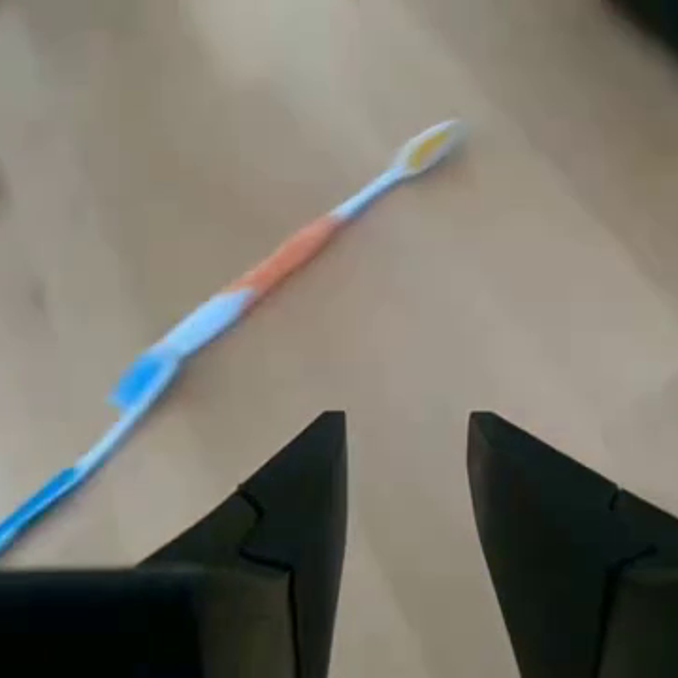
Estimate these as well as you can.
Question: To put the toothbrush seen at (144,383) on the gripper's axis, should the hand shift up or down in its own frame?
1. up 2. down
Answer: 2.

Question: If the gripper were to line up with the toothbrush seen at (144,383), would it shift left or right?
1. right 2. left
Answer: 2.

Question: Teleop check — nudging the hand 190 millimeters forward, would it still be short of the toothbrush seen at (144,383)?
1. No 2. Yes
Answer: 1.

